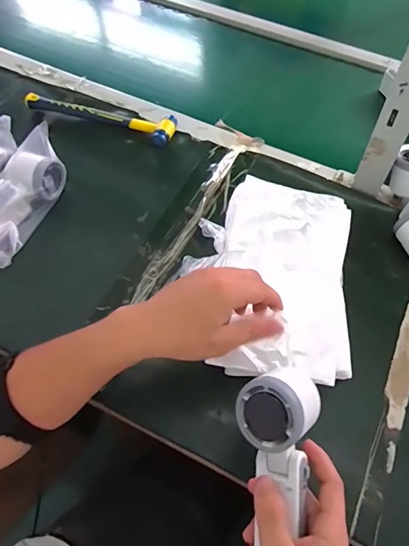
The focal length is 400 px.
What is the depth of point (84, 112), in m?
0.632
